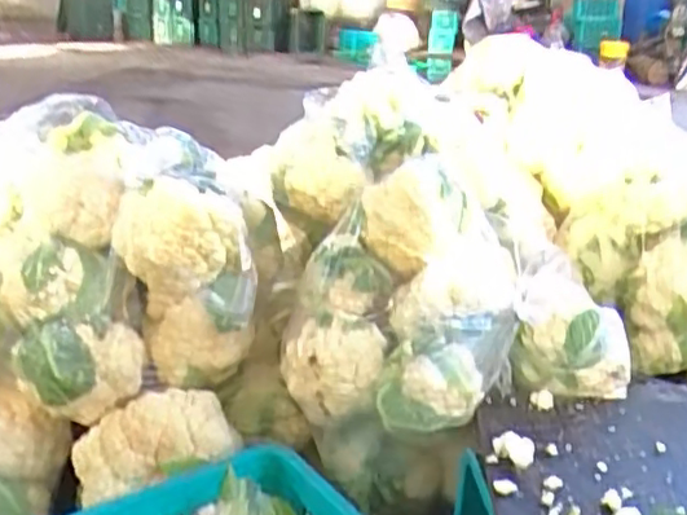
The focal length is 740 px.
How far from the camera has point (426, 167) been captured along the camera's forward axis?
987mm

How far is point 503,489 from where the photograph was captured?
2.473ft

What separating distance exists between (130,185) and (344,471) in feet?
1.57

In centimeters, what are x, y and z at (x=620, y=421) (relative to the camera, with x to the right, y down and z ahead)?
(32.6, 19.3, 86.9)

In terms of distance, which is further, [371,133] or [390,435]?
[371,133]

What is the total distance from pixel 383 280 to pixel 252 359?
0.29 m

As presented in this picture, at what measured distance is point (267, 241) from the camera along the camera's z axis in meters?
1.13

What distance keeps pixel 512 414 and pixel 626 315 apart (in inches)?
17.92

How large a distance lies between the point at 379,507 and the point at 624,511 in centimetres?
35.1

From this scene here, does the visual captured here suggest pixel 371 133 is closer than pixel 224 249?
No

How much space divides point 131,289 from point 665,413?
2.316 feet

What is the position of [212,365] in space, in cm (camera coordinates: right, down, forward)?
(-17.6, 14.5, 100.2)

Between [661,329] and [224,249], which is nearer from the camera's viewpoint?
[224,249]

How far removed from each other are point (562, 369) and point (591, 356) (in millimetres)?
40

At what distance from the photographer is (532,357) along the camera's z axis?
938 mm

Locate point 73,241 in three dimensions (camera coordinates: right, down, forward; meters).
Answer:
(-0.363, -0.022, 1.005)

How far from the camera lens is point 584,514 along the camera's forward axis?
721mm

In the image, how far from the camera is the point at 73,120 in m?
1.07

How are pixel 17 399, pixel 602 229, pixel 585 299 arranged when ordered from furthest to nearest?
1. pixel 602 229
2. pixel 585 299
3. pixel 17 399

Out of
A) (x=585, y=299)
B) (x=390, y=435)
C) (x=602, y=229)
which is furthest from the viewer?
(x=602, y=229)

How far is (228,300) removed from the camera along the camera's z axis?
0.98 meters

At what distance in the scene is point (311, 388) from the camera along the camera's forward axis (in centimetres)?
92.9

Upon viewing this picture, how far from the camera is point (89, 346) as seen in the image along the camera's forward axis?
944mm
